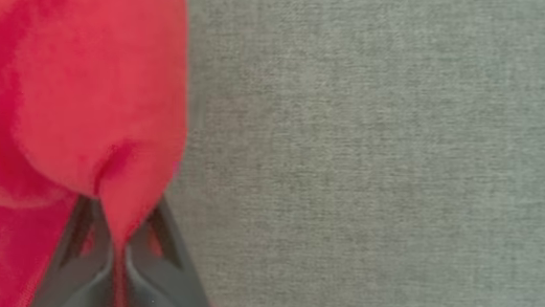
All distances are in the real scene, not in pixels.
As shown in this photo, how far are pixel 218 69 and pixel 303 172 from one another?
42mm

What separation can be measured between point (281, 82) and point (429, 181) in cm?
5.4

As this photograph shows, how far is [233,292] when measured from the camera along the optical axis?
0.17m

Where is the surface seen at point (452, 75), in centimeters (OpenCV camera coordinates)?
(5.3, -2.4, 17.5)

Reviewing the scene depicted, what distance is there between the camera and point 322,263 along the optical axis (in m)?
0.17

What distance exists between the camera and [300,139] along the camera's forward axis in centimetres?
16.8

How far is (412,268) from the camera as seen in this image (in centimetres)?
17.4

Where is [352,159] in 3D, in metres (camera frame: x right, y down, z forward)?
(0.023, 0.002, 0.171)

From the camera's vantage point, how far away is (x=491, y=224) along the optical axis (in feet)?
0.58

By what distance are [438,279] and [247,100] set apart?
0.08 meters

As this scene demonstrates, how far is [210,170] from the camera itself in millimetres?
165

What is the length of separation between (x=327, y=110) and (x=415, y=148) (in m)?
0.03

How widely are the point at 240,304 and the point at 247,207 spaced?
0.101ft

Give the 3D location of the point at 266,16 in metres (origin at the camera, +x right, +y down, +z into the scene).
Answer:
(-0.002, -0.044, 0.167)

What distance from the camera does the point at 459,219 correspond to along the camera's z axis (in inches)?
6.90

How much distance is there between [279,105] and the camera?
16.7cm

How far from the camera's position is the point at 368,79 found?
0.17 meters
